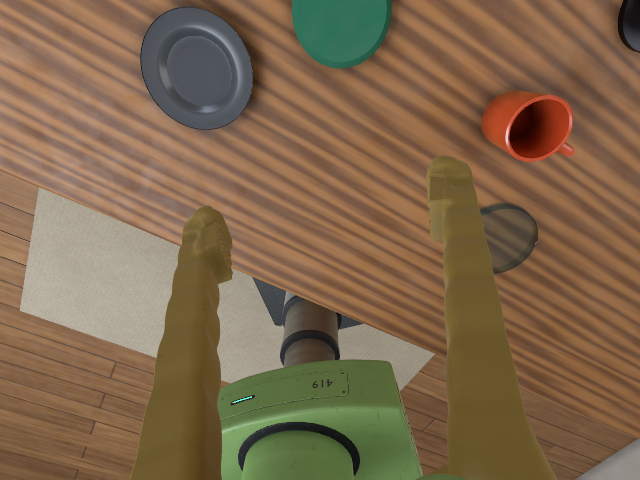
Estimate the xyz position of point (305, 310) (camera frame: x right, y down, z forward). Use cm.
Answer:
(-3.6, 17.7, 88.8)

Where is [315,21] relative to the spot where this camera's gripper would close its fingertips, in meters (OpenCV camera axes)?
(-0.007, -0.221, 0.214)

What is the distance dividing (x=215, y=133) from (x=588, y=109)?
1.547 feet

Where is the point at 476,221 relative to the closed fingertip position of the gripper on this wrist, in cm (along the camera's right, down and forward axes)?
(4.7, 1.1, -6.1)

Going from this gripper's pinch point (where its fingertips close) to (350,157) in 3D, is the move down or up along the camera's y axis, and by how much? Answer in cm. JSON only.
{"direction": "up", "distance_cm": 9.3}

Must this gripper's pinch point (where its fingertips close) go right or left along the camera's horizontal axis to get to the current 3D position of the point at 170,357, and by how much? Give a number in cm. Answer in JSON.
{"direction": "left", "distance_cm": 3.9}

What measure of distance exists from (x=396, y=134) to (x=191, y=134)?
0.871ft

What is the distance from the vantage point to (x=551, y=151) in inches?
15.44

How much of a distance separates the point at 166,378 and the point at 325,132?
0.413m

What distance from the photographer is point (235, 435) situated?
22.27 inches

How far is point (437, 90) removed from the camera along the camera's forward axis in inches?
17.03

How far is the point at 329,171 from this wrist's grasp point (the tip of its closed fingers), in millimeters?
318

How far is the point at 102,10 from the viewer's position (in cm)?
39.5

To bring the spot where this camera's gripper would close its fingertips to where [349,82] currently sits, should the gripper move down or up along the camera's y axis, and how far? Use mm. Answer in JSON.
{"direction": "up", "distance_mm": 174}

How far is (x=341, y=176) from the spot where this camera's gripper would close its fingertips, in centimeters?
32.1

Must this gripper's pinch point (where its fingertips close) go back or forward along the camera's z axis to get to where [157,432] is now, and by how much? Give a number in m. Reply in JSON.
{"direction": "back", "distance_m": 0.103}

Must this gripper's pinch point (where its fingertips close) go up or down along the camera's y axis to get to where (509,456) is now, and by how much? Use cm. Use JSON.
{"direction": "down", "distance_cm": 4.9}

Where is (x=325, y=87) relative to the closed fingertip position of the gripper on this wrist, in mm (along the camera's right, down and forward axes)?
(5, -169, 259)

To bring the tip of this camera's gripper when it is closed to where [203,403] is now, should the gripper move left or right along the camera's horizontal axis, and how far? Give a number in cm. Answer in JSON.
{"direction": "left", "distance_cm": 2.7}

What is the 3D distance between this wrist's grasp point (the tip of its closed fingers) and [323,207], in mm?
335
